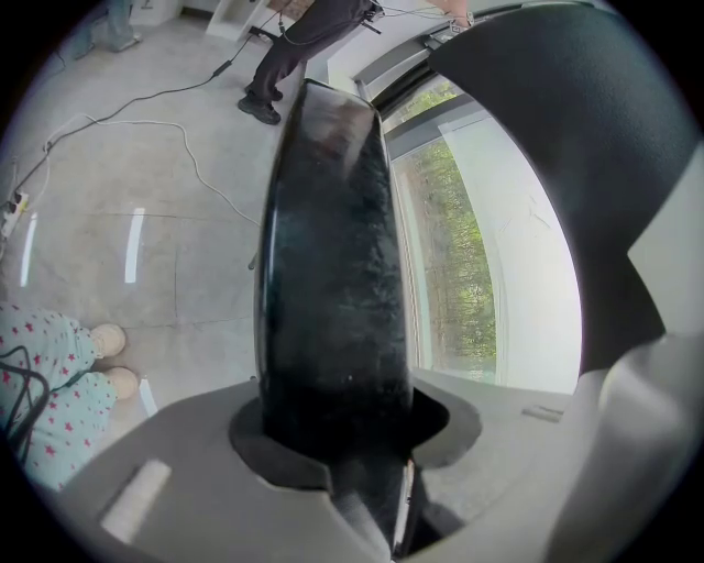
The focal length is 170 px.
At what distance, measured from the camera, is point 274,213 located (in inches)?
2.42

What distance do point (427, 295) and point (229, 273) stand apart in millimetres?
829

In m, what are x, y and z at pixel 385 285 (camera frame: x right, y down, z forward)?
(0.013, 0.001, 0.069)

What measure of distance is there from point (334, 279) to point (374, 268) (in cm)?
1.7

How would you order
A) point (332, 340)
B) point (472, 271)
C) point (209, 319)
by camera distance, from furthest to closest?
point (472, 271)
point (209, 319)
point (332, 340)

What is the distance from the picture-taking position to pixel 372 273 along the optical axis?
0.068 meters

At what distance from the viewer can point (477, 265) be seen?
1.787 ft

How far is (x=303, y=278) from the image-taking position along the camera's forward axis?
0.199 feet

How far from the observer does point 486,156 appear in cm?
44.6

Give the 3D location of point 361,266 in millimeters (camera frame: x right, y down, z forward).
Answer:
(3, -7, 67)

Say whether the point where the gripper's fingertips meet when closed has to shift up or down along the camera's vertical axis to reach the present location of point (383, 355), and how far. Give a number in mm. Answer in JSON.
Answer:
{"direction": "up", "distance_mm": 23}

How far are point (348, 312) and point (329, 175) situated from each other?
0.206 feet

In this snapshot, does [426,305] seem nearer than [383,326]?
No

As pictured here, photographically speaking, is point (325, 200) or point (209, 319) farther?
point (209, 319)

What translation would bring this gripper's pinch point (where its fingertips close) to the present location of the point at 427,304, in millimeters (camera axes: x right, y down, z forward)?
(322, 39, 596)

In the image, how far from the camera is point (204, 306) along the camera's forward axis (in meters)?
0.472

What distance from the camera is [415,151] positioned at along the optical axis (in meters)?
0.646

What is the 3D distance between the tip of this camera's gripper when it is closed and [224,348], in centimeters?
65.4

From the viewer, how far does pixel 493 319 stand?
50.1 cm

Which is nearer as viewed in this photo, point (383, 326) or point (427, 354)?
point (383, 326)

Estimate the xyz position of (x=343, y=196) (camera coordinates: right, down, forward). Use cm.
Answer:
(-0.5, -3.9, 6.9)

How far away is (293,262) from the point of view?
61 millimetres

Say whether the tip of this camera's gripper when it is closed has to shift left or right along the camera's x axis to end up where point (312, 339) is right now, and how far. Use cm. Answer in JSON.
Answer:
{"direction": "left", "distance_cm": 2.3}

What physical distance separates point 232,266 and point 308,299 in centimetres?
68.6

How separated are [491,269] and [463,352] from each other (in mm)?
356

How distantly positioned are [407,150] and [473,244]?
21.24 inches

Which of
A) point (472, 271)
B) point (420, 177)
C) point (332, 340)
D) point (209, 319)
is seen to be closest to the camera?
point (332, 340)
